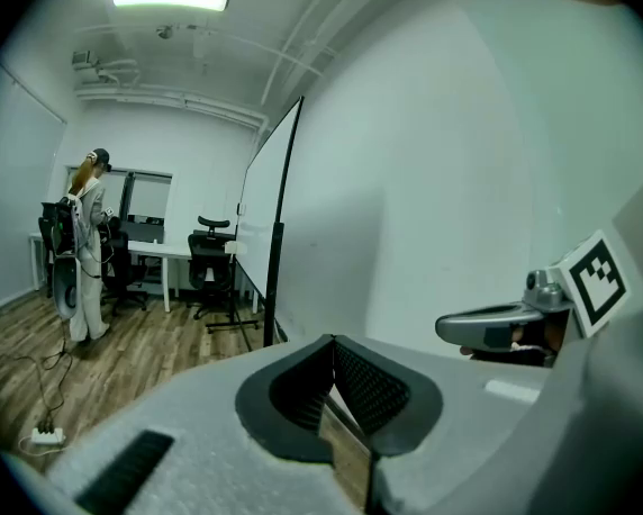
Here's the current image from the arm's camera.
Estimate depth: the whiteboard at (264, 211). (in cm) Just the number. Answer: 77.1
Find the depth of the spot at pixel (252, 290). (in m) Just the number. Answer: 2.685
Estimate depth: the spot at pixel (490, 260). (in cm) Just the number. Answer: 38.0
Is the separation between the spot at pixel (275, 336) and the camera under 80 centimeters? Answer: Nope
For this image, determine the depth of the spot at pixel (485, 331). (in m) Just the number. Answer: 0.104
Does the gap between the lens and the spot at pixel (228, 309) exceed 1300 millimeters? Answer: Yep
